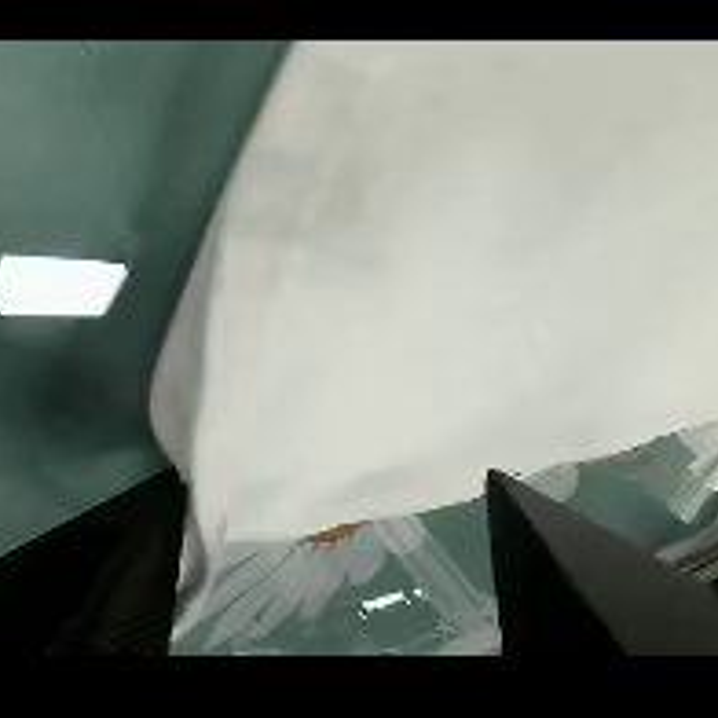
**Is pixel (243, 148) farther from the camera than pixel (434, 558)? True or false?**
false

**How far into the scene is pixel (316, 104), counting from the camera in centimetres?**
around 13.7 centimeters

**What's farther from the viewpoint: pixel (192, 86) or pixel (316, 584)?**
pixel (316, 584)

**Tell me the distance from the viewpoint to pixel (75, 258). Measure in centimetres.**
around 13.3 centimeters

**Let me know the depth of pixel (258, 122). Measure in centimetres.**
around 13.5 centimeters

